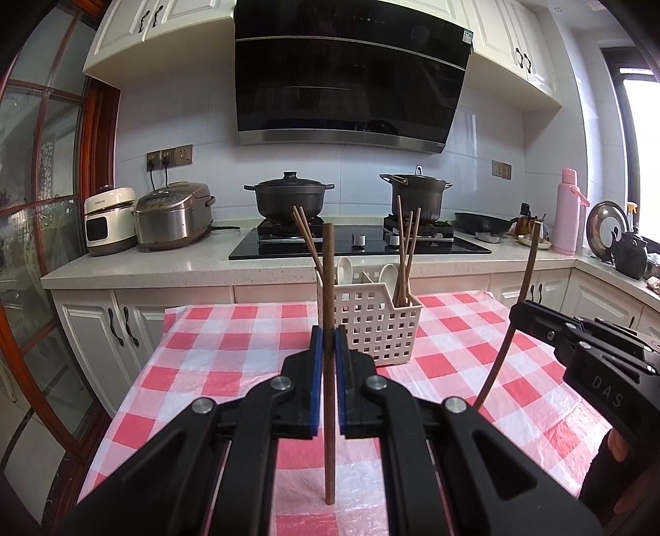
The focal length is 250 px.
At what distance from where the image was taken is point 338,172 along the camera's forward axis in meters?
1.084

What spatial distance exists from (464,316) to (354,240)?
351mm

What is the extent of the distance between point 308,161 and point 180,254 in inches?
26.44

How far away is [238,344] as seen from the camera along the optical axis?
0.435m

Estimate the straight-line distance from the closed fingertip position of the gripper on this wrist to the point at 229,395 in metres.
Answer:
0.269

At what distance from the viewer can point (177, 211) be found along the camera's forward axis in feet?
2.272

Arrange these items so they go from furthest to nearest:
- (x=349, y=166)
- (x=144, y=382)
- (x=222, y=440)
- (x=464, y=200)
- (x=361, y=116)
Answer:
(x=464, y=200) → (x=349, y=166) → (x=361, y=116) → (x=144, y=382) → (x=222, y=440)

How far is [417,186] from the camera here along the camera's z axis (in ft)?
2.597

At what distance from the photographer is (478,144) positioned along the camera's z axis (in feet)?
3.654

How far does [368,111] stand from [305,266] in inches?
28.46

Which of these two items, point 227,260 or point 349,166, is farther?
point 349,166

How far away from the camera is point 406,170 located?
111.9 cm

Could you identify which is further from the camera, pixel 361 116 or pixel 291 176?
pixel 361 116

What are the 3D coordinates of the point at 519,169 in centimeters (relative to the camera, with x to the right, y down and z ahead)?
(120.6, -64.8, 118.4)

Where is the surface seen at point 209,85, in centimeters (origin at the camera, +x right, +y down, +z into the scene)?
(-55.1, -86.0, 84.6)

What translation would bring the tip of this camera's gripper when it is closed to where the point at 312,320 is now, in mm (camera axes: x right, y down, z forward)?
(-36, 69, 399)

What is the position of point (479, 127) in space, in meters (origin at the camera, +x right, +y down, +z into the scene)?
(0.848, -0.810, 1.080)

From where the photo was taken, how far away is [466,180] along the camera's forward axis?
117.4 centimetres

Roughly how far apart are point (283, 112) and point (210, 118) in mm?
378

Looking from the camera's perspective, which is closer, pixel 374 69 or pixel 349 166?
pixel 374 69

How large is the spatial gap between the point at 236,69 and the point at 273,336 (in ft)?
2.959

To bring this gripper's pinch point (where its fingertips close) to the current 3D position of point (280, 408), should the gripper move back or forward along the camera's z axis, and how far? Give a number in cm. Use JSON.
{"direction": "back", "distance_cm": 6.3}

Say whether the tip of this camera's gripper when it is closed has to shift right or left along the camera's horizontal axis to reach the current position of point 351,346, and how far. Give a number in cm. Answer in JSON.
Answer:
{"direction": "right", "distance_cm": 3.2}

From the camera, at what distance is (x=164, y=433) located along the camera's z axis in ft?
0.155

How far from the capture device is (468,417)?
5.6 cm

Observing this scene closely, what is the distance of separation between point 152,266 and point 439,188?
3.069 ft

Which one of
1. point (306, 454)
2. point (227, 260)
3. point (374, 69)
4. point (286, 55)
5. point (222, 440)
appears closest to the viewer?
point (222, 440)
